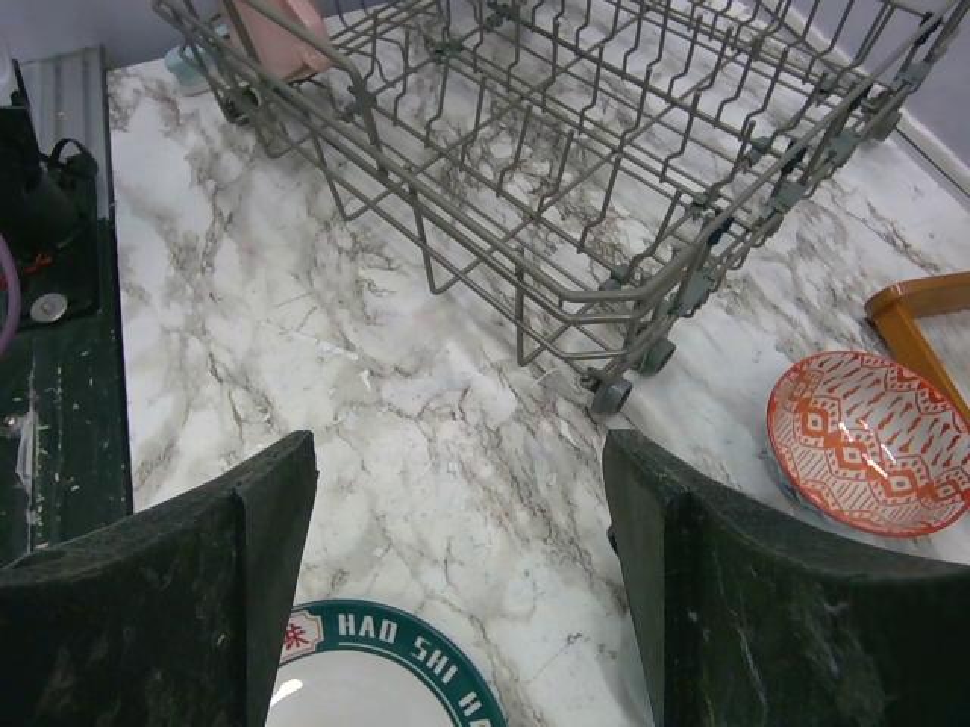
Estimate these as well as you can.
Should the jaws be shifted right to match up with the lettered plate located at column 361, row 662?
No
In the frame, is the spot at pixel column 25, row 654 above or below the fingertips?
Below
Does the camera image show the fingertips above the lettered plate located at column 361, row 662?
Yes
